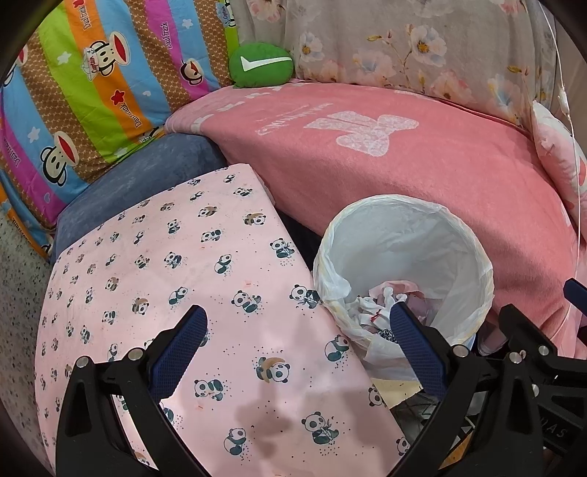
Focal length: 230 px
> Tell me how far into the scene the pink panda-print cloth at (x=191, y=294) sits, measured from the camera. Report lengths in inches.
10.5in
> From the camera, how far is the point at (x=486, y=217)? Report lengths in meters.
0.253m
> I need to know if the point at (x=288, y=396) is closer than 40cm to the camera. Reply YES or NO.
YES
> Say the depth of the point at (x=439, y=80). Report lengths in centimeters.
57.0cm
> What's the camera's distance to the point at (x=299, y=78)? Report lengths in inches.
39.2in
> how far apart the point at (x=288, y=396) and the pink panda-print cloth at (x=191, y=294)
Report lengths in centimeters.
17.6cm
